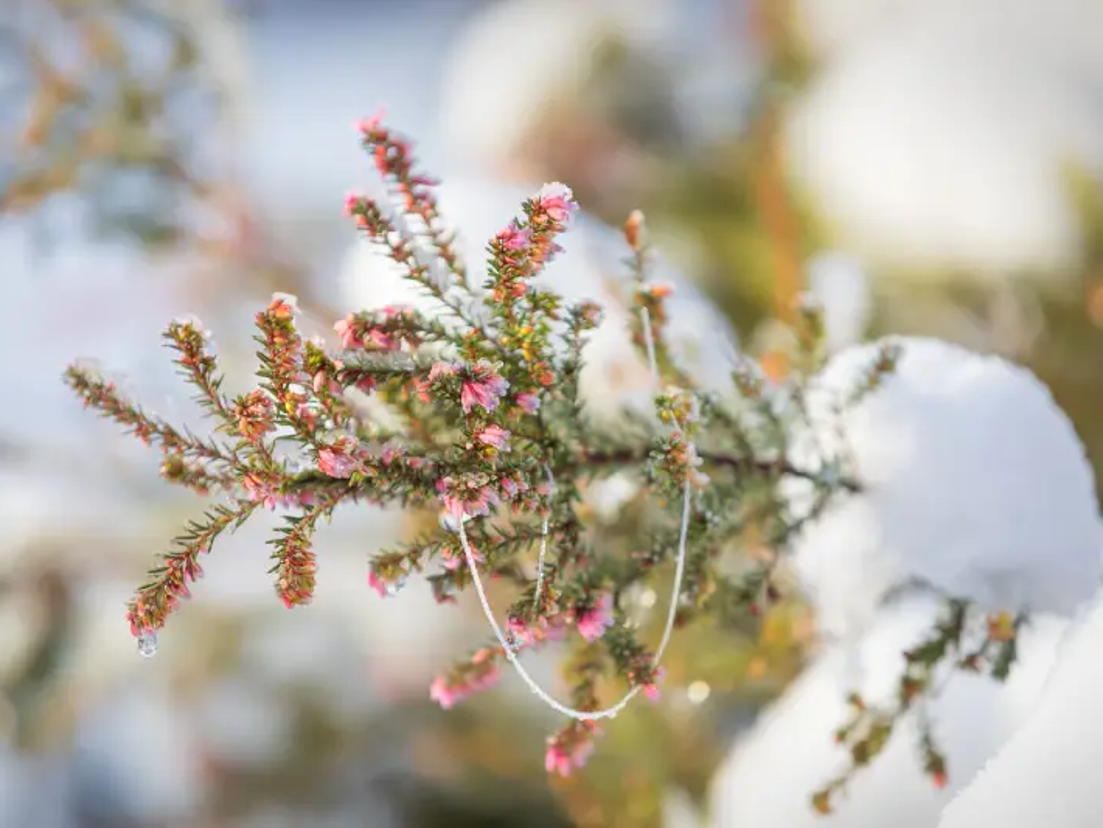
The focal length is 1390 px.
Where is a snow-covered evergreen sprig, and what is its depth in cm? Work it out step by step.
Location: (482, 448)
Opposite edges: (72, 367), (855, 491)
Apparent size = √((855 − 72)² + (491 − 367)²) = 793 px
True size ≈ 14.1 cm
Distance from the camera = focal length × true size ÷ apparent size = 1390 × 14.1 ÷ 793 = 24.7 cm
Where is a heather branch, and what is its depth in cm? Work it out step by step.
Location: (142, 418)
Opposite edges: (64, 376), (230, 463)
Apparent size = √((230 − 64)² + (463 − 376)²) = 187 px
True size ≈ 3.3 cm
Distance from the camera = focal length × true size ÷ apparent size = 1390 × 3.3 ÷ 187 = 24.5 cm
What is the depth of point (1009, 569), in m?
0.293
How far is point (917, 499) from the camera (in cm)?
29.6
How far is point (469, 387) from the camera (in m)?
0.232
